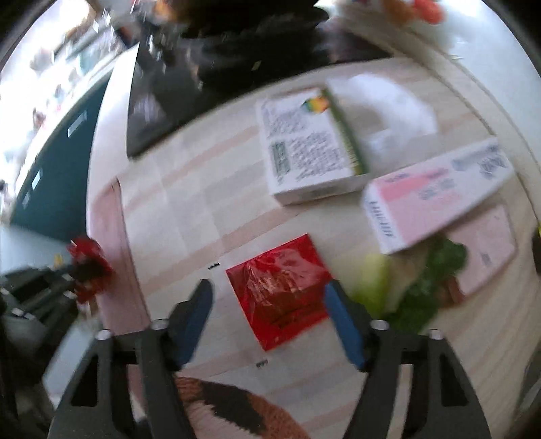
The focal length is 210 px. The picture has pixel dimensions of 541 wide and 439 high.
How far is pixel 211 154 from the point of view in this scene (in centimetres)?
16.8

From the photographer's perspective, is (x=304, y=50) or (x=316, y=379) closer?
(x=316, y=379)

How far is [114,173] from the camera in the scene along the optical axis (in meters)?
0.184

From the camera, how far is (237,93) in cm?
18.2

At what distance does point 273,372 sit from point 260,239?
0.101 m

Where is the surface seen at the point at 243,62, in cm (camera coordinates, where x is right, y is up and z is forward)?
(-3.0, 20.0, 19.1)

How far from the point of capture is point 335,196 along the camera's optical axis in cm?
14.8

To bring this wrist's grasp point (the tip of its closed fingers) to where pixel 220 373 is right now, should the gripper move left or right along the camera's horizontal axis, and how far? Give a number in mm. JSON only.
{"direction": "left", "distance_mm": 38}

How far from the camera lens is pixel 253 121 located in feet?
0.560

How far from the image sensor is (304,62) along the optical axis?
7.12 inches

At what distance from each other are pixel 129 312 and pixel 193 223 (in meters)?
0.107

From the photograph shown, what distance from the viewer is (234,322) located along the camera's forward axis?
137 millimetres

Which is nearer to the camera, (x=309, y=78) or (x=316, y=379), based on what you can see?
(x=316, y=379)

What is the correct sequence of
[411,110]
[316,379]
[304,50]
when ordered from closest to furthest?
[316,379] < [411,110] < [304,50]

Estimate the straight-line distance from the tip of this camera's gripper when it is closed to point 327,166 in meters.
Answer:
0.086

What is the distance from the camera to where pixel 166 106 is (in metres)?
0.193

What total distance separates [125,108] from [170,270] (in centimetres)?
27.3

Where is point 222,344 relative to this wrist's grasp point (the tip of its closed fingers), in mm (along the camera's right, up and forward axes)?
(-36, -52, 5)

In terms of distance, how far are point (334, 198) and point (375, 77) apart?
0.538 ft

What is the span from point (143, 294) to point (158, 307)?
0.020m

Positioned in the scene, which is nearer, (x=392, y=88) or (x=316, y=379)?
(x=316, y=379)

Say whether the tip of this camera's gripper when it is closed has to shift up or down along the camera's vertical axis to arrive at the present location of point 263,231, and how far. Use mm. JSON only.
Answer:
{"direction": "up", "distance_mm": 33}

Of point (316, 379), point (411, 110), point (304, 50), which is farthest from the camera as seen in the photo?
point (304, 50)

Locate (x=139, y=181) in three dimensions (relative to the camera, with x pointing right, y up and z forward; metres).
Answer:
(-0.130, 0.045, 0.176)

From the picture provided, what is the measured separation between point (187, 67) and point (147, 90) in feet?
0.230

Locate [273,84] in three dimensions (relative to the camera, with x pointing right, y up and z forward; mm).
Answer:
(5, 149, 179)

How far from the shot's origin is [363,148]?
15.2cm
